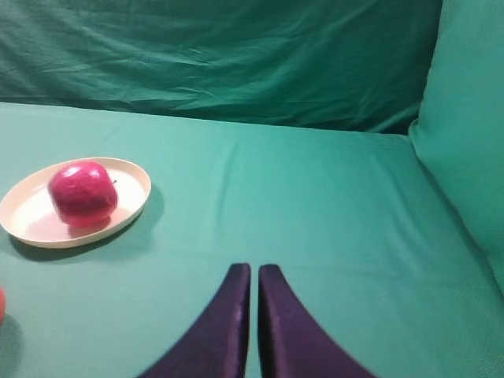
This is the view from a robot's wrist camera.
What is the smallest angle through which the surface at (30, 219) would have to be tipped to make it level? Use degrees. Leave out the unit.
1
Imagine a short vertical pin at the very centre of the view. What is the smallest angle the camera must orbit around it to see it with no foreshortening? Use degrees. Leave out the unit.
36
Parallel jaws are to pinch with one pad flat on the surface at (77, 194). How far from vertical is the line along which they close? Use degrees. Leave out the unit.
61
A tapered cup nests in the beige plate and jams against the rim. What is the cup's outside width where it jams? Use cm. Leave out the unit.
17.7
